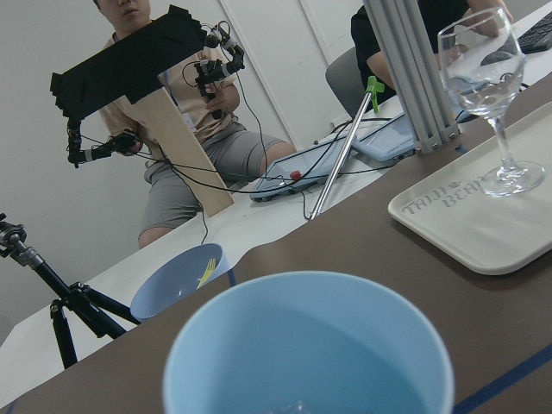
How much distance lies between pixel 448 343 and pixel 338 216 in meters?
0.298

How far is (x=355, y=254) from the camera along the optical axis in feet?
1.684

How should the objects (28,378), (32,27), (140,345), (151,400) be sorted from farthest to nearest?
(32,27)
(28,378)
(140,345)
(151,400)

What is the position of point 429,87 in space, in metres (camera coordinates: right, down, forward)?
(0.231, -0.183, 0.604)

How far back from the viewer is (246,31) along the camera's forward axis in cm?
228.3

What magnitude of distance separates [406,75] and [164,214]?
1.016 meters

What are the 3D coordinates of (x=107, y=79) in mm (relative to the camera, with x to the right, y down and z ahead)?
(-438, -336, 1039)

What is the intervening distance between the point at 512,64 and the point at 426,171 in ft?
0.693

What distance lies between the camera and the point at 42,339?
106.3 centimetres

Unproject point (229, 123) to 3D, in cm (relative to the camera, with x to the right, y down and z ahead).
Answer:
(-18.7, -34.3, 160.7)

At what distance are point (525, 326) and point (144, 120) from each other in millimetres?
1021

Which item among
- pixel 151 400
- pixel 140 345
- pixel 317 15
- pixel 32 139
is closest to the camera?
pixel 151 400

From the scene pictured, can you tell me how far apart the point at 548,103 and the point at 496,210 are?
235 mm

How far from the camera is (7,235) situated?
24.55 inches

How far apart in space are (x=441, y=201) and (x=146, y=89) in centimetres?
84.7

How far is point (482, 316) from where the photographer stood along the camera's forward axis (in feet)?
1.138

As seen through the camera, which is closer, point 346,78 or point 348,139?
point 348,139

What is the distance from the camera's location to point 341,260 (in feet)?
1.691

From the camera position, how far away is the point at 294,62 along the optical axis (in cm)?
241.8

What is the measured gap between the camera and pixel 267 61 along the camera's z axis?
2.369 m

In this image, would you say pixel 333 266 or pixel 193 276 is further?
pixel 193 276

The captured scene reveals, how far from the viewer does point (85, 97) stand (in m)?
1.044

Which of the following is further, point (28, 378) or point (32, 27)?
point (32, 27)
